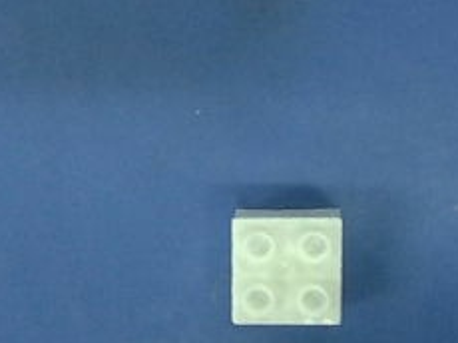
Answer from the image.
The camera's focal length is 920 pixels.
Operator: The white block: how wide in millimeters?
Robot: 35
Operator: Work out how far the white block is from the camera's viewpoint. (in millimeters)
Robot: 298
